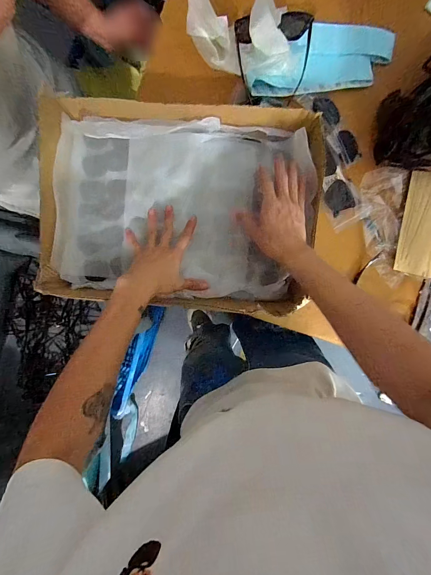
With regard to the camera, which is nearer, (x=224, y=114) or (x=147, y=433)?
(x=224, y=114)

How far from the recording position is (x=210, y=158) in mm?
523

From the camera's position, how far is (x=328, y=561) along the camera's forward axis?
0.177 metres

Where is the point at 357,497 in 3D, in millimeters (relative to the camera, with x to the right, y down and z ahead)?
(104, 155, 213)

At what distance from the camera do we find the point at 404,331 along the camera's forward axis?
33.7 centimetres

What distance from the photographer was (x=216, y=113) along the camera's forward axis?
0.485 metres

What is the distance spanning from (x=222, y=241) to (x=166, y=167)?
0.167 m

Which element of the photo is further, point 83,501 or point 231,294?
point 231,294

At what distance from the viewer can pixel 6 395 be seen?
0.864 m

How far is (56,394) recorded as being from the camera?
1.106 ft

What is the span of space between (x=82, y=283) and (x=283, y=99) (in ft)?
1.666

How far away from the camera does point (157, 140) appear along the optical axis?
505mm

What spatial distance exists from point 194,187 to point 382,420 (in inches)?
17.98

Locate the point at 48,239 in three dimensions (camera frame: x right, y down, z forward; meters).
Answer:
(-0.274, -0.080, 0.473)

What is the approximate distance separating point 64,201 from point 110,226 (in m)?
0.094

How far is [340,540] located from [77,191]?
599 mm

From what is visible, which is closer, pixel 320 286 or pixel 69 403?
pixel 69 403

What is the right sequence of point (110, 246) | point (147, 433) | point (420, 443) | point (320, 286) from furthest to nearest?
1. point (147, 433)
2. point (110, 246)
3. point (320, 286)
4. point (420, 443)

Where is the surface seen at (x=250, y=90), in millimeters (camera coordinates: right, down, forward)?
(63, -356, 520)

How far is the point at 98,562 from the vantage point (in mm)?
215

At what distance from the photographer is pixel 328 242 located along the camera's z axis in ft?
1.933

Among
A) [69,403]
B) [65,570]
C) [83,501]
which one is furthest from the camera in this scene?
[69,403]

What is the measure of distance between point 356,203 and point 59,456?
607 mm
